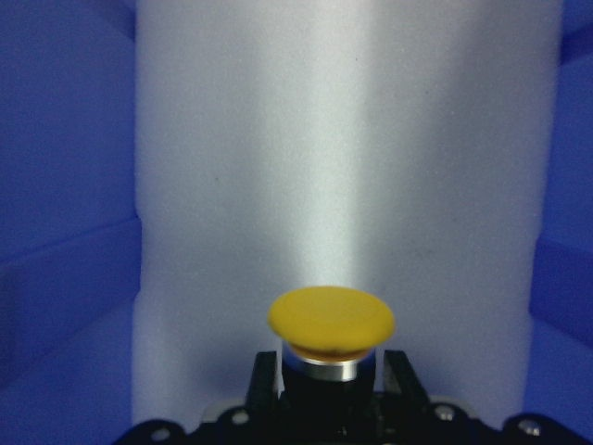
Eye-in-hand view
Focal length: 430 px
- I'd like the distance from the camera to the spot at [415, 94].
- 18.1 centimetres from the camera.
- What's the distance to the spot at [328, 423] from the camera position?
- I'd say 13.0 centimetres.
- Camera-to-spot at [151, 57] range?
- I'd estimate 17.9 centimetres.
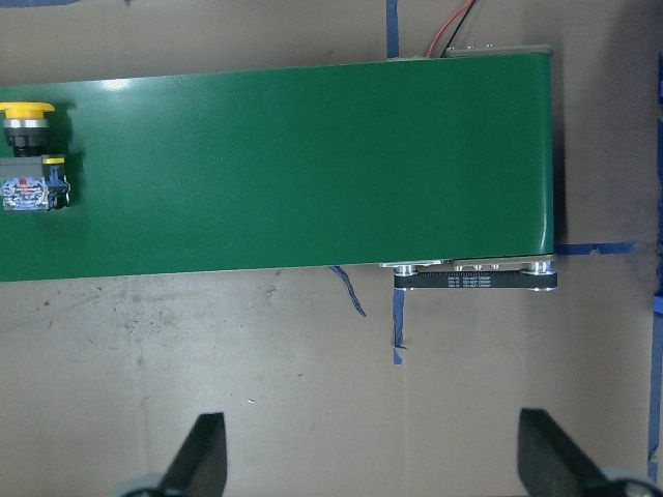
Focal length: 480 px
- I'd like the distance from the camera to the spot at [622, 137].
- 42.7 centimetres from the camera.
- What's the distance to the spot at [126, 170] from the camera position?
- I'd say 36.8 centimetres.
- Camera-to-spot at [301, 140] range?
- I'd estimate 36.3 centimetres.
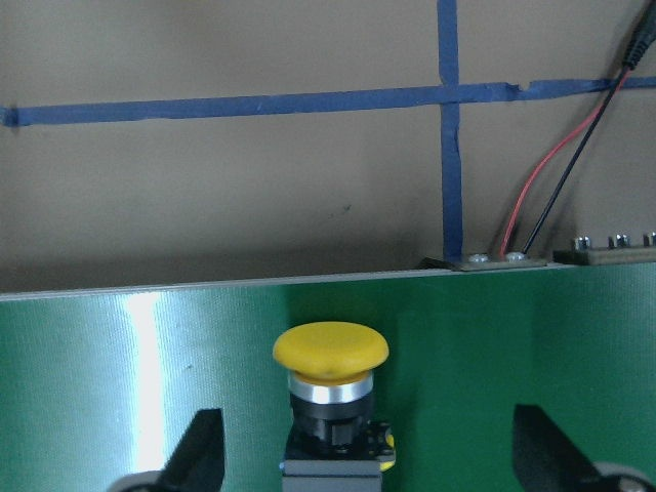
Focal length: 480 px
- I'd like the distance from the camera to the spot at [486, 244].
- 25.3 centimetres from the camera.
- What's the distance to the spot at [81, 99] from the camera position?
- I'd say 25.9 centimetres.
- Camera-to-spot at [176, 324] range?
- I'd estimate 18.7 centimetres.
